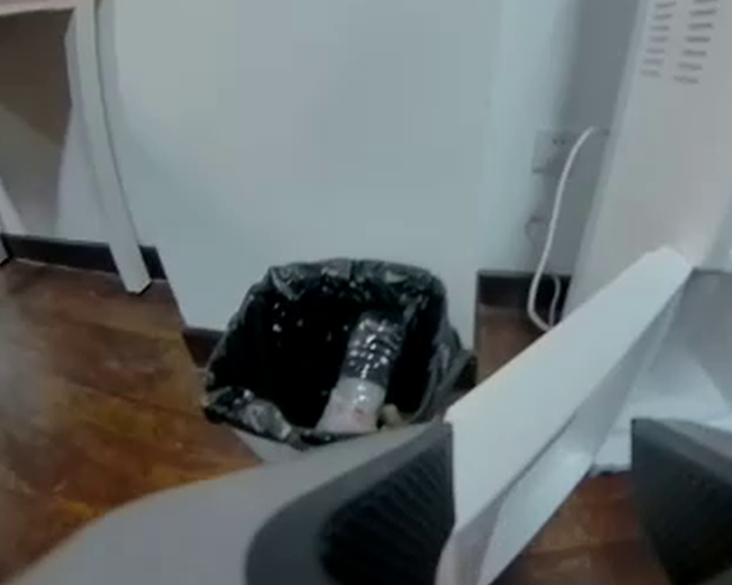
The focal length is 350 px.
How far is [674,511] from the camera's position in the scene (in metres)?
0.065

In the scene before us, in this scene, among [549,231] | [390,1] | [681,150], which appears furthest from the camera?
[549,231]

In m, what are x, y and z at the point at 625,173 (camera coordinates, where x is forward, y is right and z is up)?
(0.319, 0.299, 0.143)

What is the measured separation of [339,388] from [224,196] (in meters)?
0.284

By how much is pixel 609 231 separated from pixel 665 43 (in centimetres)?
24.7

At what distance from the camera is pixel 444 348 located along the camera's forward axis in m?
0.318

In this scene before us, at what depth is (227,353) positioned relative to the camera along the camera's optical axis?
0.372 metres

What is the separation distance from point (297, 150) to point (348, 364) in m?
0.259

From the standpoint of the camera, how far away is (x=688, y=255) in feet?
0.685

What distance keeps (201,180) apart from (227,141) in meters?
0.073

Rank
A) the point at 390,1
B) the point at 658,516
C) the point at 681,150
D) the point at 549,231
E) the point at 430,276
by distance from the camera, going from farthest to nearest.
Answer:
1. the point at 549,231
2. the point at 430,276
3. the point at 390,1
4. the point at 681,150
5. the point at 658,516

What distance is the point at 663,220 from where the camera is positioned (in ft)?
0.811

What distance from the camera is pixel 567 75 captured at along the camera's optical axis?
17.13 inches

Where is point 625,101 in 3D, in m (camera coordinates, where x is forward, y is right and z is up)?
(0.310, 0.303, 0.243)

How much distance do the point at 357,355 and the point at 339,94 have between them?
297mm

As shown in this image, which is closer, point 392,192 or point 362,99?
point 362,99

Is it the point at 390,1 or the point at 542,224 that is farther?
the point at 542,224

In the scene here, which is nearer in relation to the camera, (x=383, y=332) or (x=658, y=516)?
(x=658, y=516)

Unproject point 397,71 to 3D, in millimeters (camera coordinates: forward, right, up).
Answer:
(335, 17, 230)

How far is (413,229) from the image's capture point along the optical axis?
1.447 feet

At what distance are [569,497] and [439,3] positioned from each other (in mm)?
633

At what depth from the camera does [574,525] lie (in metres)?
0.374

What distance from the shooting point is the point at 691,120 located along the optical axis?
0.191 meters
